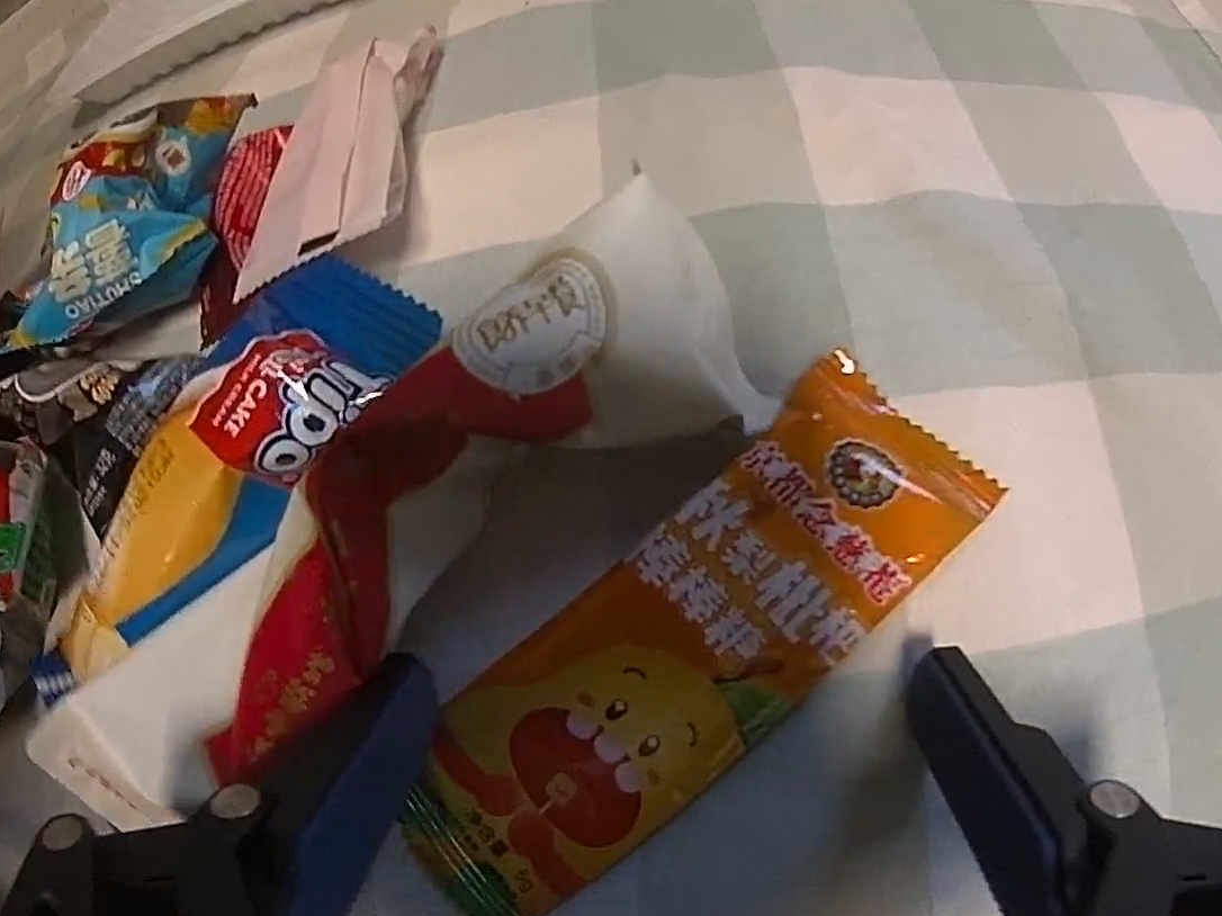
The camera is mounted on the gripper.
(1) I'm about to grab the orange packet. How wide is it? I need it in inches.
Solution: 1.6in
